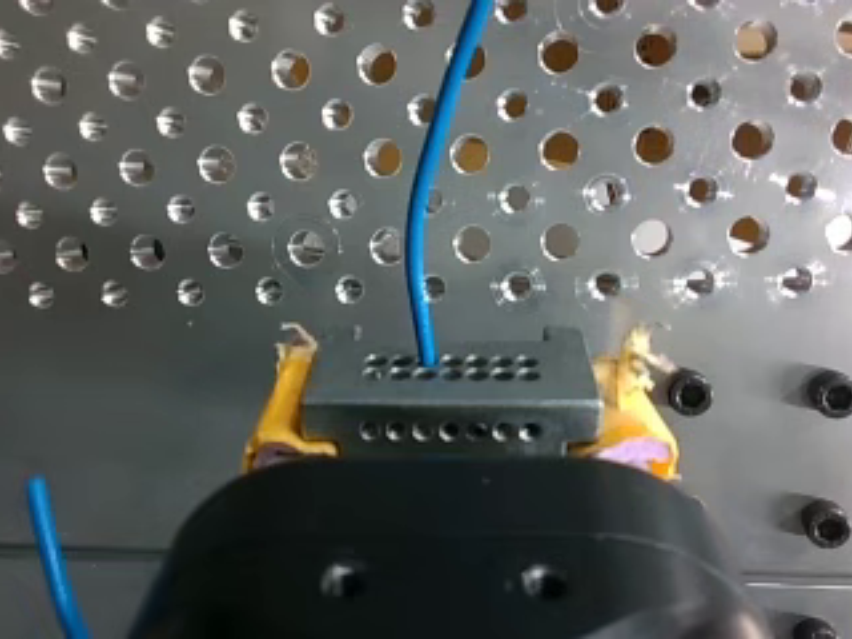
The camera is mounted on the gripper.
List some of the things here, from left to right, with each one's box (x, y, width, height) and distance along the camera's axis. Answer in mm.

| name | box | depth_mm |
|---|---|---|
| black bolt | [668, 367, 46, 48] | 183 |
| black bolt | [801, 501, 51, 47] | 183 |

